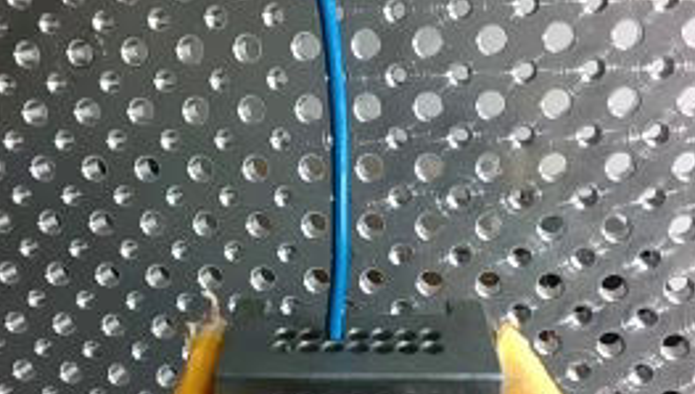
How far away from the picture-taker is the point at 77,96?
28.3 centimetres

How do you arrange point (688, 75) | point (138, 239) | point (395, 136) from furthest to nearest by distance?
point (138, 239)
point (395, 136)
point (688, 75)

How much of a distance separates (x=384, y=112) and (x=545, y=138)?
0.053m

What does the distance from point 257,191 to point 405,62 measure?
6.8cm

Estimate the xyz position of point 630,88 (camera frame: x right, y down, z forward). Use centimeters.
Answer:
(8.7, -3.3, 24.9)

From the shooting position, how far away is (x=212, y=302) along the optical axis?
0.290m

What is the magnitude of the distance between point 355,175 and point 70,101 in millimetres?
105

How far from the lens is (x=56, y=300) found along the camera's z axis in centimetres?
30.2

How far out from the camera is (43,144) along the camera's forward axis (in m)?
0.289

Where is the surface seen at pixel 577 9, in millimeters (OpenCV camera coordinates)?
(70, -57, 247)

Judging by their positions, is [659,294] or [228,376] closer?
[228,376]

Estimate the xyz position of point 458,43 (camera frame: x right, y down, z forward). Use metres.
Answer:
(0.035, -0.048, 0.255)

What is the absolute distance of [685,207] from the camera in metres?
0.253

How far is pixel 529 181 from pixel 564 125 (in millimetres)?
20

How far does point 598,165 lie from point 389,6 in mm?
83

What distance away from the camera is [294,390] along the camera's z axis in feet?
0.357

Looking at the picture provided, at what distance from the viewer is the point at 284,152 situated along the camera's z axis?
27.3 centimetres

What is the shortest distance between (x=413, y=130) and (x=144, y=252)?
0.356 feet

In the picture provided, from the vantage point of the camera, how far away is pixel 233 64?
0.270m

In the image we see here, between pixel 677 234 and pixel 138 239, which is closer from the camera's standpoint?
pixel 677 234

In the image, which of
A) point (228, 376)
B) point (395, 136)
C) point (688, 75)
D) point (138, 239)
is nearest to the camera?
point (228, 376)

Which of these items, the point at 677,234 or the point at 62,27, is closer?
the point at 677,234

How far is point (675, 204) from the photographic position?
253 mm
